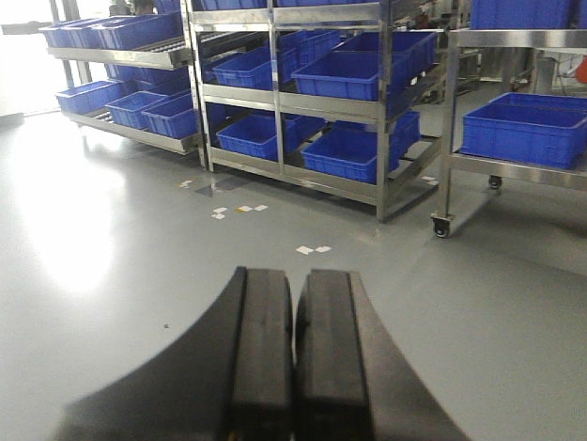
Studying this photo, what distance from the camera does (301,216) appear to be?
2291 millimetres

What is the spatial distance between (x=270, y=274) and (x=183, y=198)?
2.525 metres

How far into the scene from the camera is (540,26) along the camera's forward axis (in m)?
1.596

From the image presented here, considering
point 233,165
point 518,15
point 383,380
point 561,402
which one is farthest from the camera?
point 233,165

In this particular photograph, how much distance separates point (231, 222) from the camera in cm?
226.8

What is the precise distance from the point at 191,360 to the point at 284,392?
0.055ft

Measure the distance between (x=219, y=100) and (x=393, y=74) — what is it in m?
1.044

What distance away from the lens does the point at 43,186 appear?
2.808 metres

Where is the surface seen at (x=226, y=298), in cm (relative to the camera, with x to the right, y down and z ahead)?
(-1.4, 1.7, 10.1)

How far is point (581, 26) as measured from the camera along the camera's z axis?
1.555 meters

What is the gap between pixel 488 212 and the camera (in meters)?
2.240

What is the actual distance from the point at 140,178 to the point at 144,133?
388 mm

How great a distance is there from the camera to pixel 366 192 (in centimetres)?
217.8

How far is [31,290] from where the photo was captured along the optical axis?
70.38 inches

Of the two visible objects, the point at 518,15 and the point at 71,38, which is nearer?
the point at 518,15

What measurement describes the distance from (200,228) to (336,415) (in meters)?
2.192

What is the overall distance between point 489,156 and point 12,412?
1833 millimetres

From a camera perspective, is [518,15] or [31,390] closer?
[31,390]

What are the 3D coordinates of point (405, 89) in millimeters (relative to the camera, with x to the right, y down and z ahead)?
(517, -605, 2128)

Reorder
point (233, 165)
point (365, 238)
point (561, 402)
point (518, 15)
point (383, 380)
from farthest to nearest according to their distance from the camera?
point (233, 165), point (365, 238), point (518, 15), point (561, 402), point (383, 380)

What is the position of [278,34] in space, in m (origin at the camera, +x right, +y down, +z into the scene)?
(-0.074, -0.918, 2.240)

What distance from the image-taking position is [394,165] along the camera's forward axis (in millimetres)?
2309

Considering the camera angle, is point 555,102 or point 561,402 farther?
point 555,102
